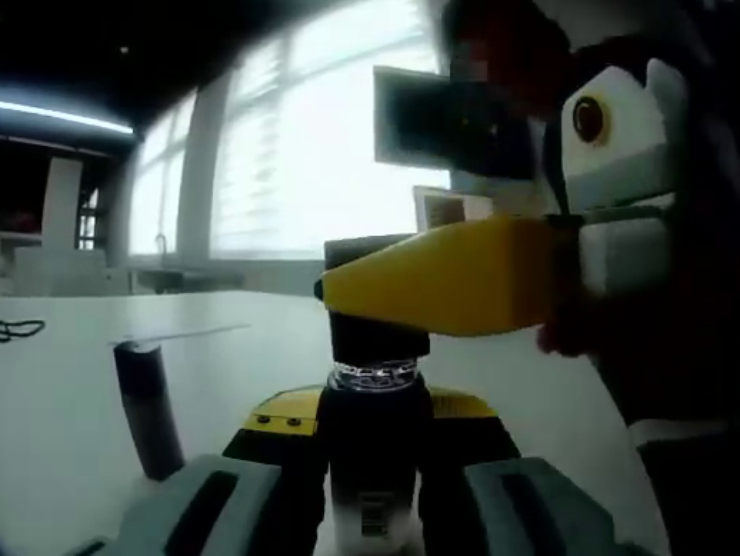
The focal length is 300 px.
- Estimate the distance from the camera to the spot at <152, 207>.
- 2540 mm
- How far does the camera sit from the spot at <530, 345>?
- 447 mm
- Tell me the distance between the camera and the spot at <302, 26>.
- 1540 mm
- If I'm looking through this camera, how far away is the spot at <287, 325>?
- 621 mm
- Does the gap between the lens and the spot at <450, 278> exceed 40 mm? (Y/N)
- Y
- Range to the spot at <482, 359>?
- 403 mm
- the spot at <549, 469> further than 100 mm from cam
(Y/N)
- N
